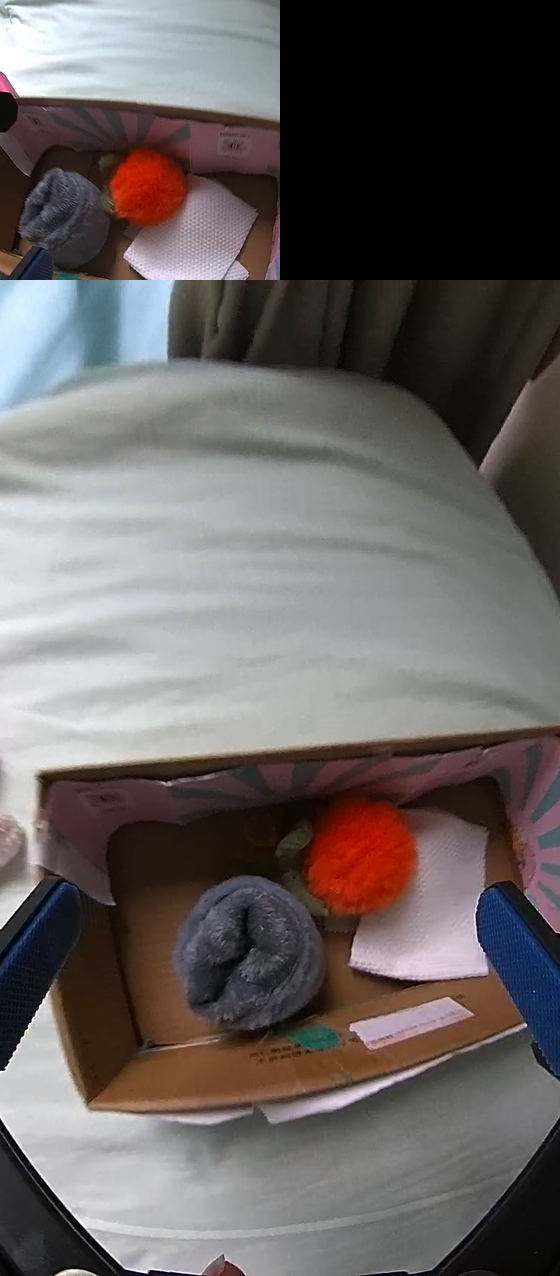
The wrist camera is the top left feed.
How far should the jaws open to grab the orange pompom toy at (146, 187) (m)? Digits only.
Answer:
0.065
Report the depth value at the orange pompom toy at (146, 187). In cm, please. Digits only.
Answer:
21.6
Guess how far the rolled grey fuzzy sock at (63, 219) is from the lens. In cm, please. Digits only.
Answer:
20.9
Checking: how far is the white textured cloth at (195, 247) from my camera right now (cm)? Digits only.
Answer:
22.5
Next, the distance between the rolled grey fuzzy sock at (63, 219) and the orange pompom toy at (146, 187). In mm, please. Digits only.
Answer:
74
